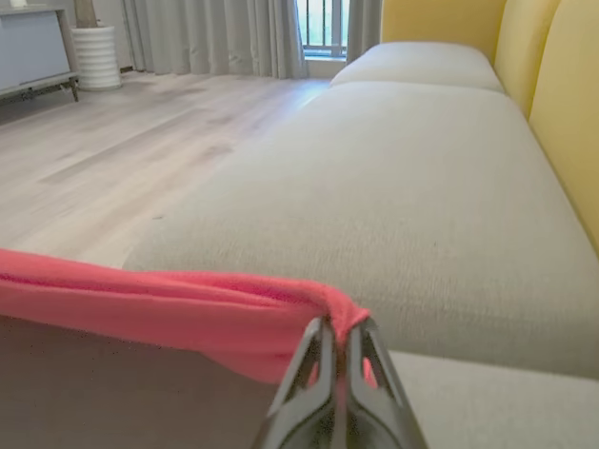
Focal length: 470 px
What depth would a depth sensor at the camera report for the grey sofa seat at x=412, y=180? About 0.64 m
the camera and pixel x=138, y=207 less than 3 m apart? Yes
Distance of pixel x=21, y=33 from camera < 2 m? No
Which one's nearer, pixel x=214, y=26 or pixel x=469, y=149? Pixel x=469, y=149
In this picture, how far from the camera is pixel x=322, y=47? About 3.70 m
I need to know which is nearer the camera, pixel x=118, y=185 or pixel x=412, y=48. Pixel x=118, y=185
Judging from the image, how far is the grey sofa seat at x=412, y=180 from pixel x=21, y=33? About 2.61 m
